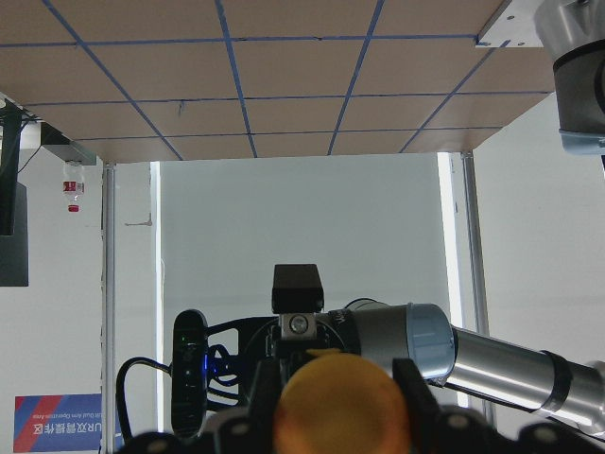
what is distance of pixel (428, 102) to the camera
Estimated at 41.4 inches.
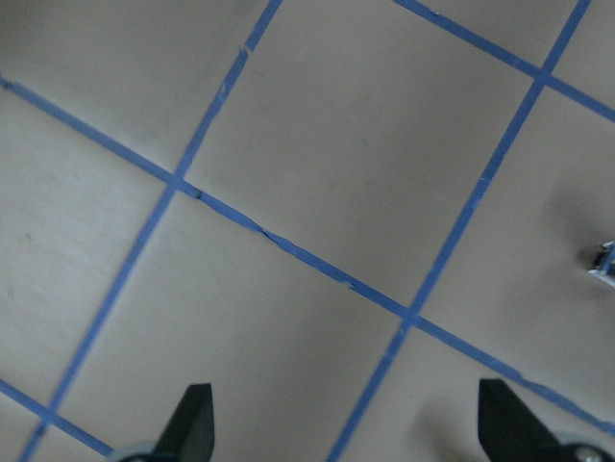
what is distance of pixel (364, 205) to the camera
Estimated at 15.5 inches.
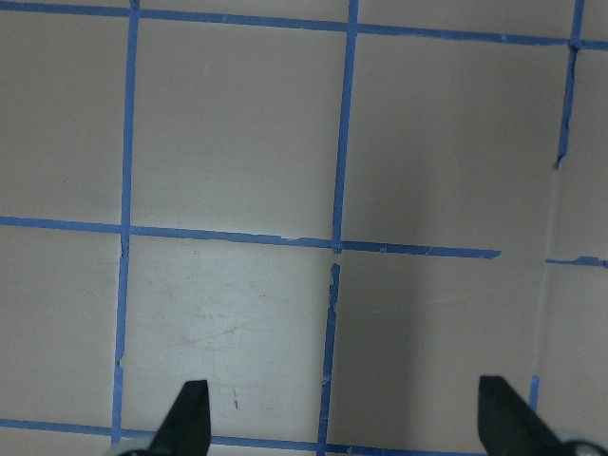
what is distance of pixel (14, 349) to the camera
Estimated at 20.1 inches.
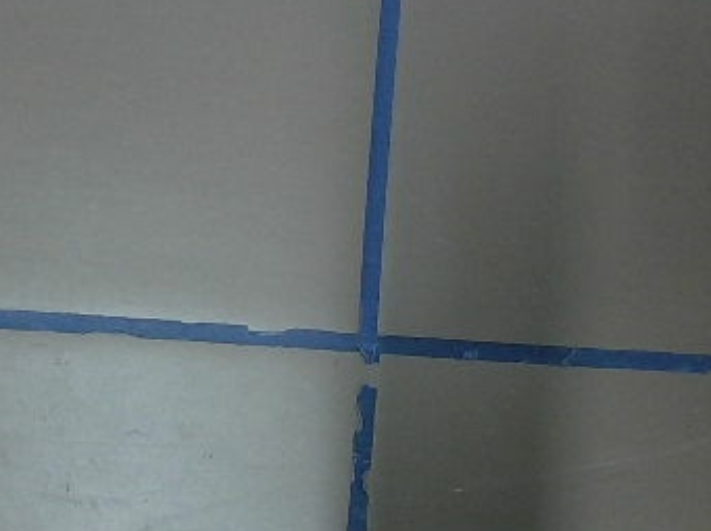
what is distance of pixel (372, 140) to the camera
Estimated at 19.7 inches.
